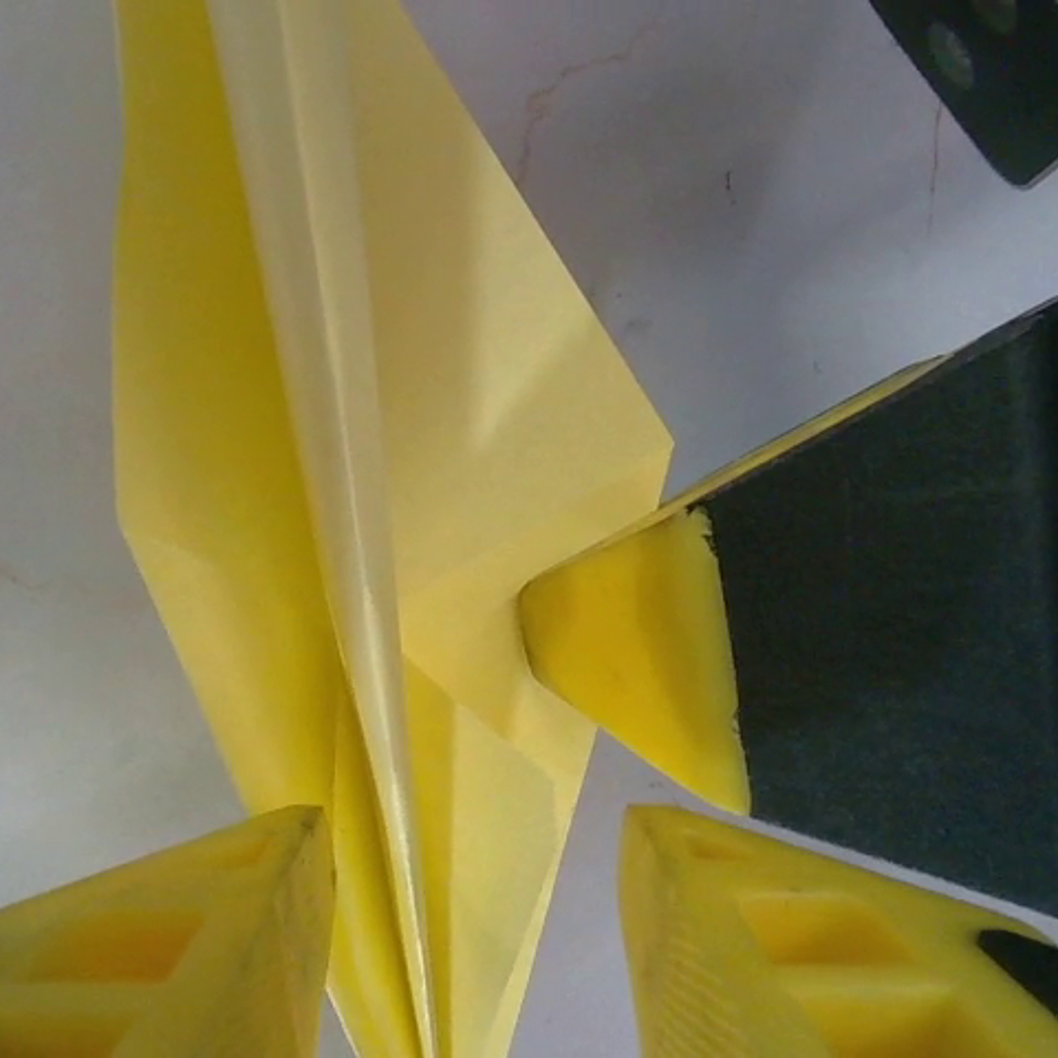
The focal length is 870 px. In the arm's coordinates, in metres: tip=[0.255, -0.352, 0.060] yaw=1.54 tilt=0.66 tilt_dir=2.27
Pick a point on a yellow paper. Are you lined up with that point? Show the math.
Yellow paper: pixel (380, 406)
Going straight down, the gripper lands at: (395, 795)
Offset right in the picture ≈ 0.005 m
Offset up in the picture ≈ 0.052 m
Picture right, in the arm's axes = (cos(yaw), sin(yaw)) = (cos(1.54), sin(1.54)) = (0.031, 1.000)
Picture up, in the arm's axes = (-sin(yaw), cos(yaw)) = (-1.000, 0.031)
Move = offset right · picture right + offset up · picture up = 0.005 · (0.031, 1.000) + 0.052 · (-1.000, 0.031) = (-0.052, 0.007) m
Goal = tip + move = (0.255, -0.352) + (-0.052, 0.007) = (0.203, -0.345) m
Distance to move = √((-0.052)² + 0.007²) = 0.052 m
Lined up (within 0.02 m)? 0.052 ≥ 0.02, so no
